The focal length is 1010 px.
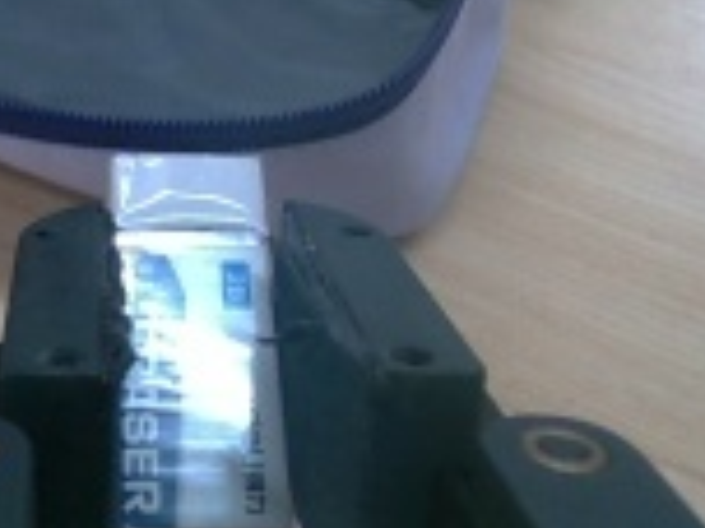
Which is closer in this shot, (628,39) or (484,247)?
(484,247)

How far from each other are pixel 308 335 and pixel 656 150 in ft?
0.545

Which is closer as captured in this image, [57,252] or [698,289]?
[57,252]

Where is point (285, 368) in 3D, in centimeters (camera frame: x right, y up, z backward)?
(-0.6, -0.9, -9.3)

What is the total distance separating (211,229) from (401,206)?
0.106 m

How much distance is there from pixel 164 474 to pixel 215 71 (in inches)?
6.10

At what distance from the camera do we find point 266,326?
0.096 metres

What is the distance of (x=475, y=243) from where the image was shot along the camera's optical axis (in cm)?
21.5

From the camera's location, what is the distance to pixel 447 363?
7.7cm

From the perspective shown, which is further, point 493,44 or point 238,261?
point 493,44

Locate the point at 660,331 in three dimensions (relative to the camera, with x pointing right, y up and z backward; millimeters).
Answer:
(55, -12, -206)

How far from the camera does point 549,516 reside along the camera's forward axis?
0.220 feet

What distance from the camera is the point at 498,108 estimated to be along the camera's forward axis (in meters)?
0.241

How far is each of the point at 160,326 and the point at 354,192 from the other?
99 mm

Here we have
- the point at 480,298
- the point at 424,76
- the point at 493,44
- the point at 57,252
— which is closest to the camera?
the point at 57,252

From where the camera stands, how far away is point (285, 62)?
0.232 metres

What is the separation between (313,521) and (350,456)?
0.011m

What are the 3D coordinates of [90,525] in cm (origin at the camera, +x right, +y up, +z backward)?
(-1.9, -2.0, -7.4)

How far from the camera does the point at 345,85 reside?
0.735 feet

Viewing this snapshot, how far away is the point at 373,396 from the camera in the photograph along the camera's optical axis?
7.6cm

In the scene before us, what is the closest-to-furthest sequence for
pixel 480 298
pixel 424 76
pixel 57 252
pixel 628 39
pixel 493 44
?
pixel 57 252 → pixel 424 76 → pixel 480 298 → pixel 493 44 → pixel 628 39

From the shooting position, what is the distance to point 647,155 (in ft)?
0.772
